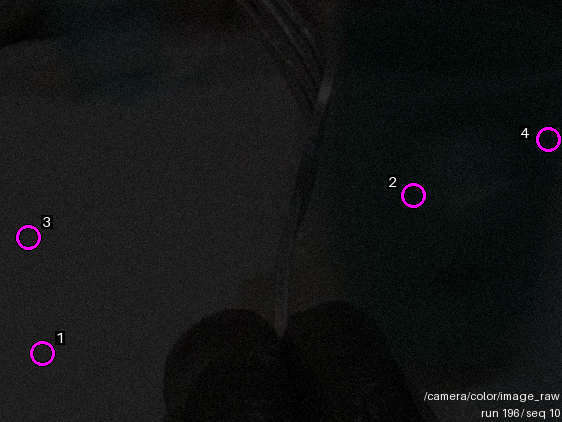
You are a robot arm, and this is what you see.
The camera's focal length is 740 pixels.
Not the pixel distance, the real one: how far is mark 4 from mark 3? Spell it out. nine inches
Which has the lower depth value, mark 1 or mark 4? mark 4
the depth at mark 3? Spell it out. thirteen inches
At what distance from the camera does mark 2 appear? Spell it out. eight inches
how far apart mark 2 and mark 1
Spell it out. six inches
